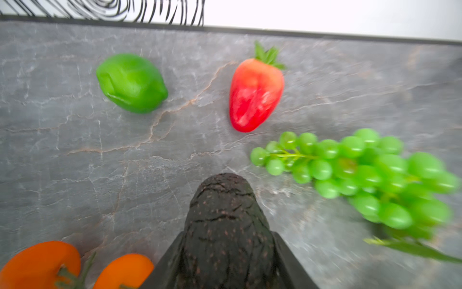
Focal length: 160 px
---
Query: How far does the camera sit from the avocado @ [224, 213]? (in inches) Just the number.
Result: 3.0
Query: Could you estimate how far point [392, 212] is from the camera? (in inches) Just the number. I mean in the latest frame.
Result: 5.3
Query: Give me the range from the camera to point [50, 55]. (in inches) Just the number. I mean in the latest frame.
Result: 8.0
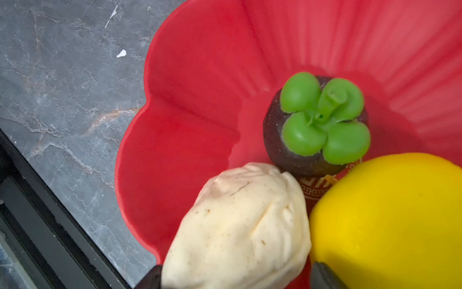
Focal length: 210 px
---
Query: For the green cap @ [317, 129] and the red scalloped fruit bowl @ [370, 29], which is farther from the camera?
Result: red scalloped fruit bowl
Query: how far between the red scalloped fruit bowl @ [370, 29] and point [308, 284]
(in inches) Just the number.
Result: 6.5
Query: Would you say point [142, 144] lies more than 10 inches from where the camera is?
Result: nope
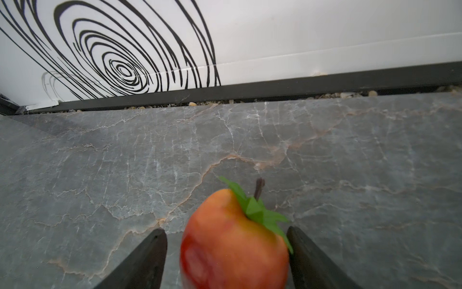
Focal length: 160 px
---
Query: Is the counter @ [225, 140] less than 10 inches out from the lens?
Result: yep
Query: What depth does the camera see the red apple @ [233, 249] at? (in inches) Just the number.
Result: 2.9
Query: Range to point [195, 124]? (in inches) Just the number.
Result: 6.9
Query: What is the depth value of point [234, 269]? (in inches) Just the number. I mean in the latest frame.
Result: 2.8
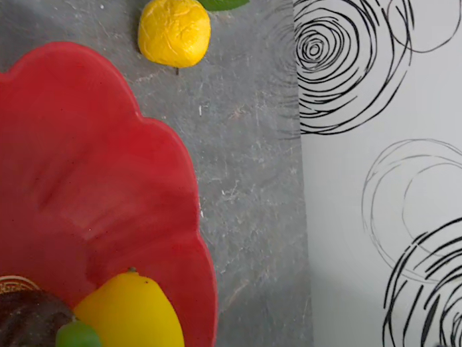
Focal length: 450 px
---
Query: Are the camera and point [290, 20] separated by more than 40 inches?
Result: nope
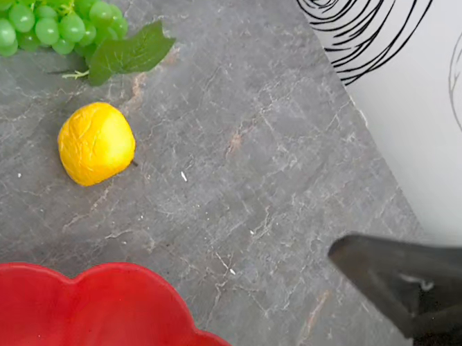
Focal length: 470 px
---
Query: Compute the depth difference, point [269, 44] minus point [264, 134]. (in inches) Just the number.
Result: 3.2
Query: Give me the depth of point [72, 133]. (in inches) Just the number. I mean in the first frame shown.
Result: 6.8
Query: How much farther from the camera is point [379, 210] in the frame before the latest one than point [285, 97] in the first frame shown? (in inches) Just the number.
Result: 20.0
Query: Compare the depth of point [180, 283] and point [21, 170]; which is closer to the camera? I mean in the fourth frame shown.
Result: point [21, 170]
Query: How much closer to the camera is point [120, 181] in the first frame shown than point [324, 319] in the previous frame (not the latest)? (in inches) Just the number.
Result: 23.1
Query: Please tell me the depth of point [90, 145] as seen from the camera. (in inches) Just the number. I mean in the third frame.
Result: 8.7
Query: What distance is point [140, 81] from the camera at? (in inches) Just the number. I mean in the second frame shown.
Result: 8.1
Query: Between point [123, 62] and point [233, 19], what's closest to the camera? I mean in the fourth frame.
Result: point [123, 62]
